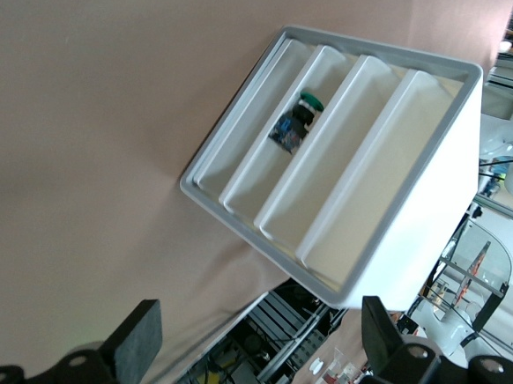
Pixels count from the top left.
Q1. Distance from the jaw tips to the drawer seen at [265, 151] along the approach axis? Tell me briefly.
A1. 29.4 centimeters from the fingertips.

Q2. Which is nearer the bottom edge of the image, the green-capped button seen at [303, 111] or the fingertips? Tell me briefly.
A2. The fingertips are nearer the bottom of the image than the green-capped button seen at [303, 111].

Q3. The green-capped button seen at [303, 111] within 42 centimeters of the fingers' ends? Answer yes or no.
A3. yes

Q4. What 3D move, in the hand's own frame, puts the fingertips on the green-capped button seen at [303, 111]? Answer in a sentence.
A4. It's 3.4 centimeters right, 12.2 centimeters up and 29.3 centimeters forward.

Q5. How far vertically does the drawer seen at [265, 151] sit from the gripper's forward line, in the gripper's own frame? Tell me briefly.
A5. Approximately 6.9 centimeters up.

